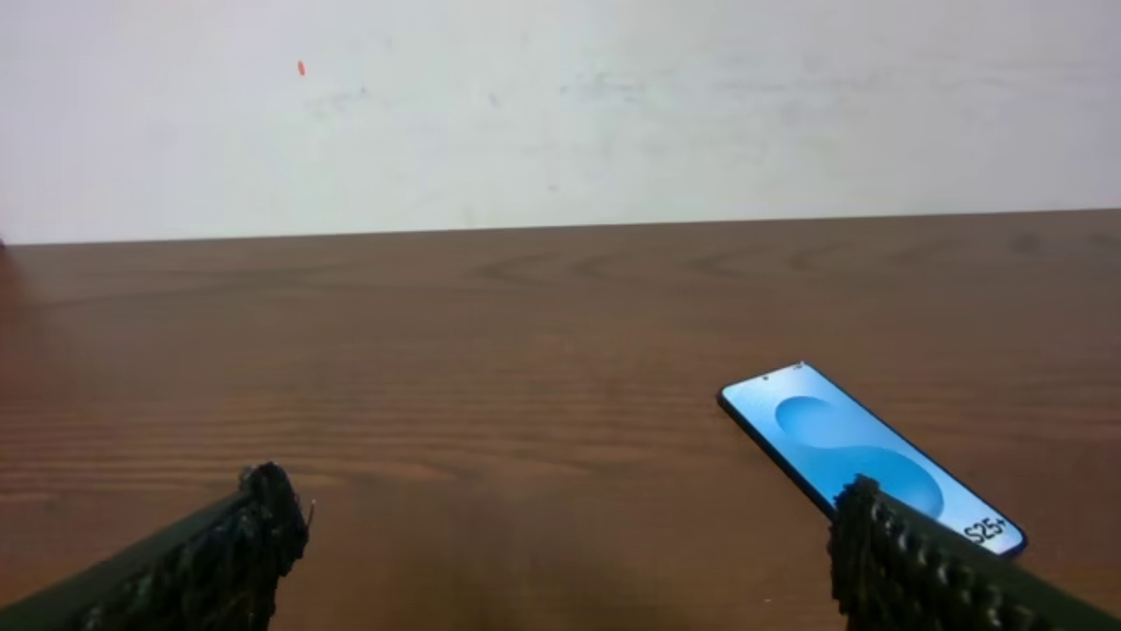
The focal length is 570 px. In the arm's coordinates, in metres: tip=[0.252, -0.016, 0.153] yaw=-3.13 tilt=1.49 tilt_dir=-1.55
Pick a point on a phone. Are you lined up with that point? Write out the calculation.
Phone: pixel (815, 430)
Spot straight below the gripper: below the image
Error right in the image ≈ 0.145 m
Error up in the image ≈ 0.188 m
Image right, in the arm's axes = (cos(yaw), sin(yaw)) = (cos(-3.13), sin(-3.13)) = (-1.000, -0.012)
Image up, in the arm's axes = (-sin(yaw), cos(yaw)) = (0.012, -1.000)
Move = error right × image right + error up × image up = 0.145 × (-1.000, -0.012) + 0.188 × (0.012, -1.000) = (-0.143, -0.190) m
New position = tip + move = (0.252, -0.016) + (-0.143, -0.190) = (0.109, -0.206) m
Distance to move = √((-0.143)² + (-0.190)²) = 0.238 m
Lined up (within 0.02 m)? 0.238 ≥ 0.02, so no
